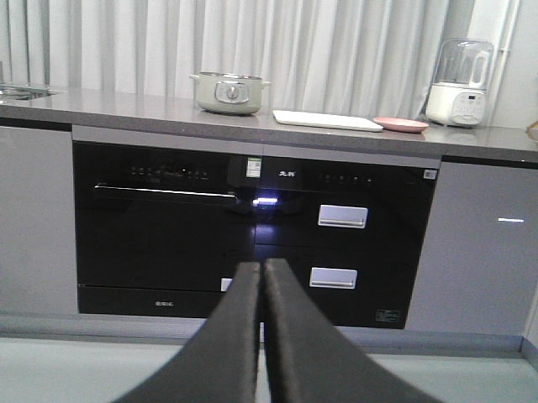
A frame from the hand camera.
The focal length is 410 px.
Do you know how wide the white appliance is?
21 cm
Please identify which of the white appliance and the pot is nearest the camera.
the pot
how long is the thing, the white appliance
37 cm
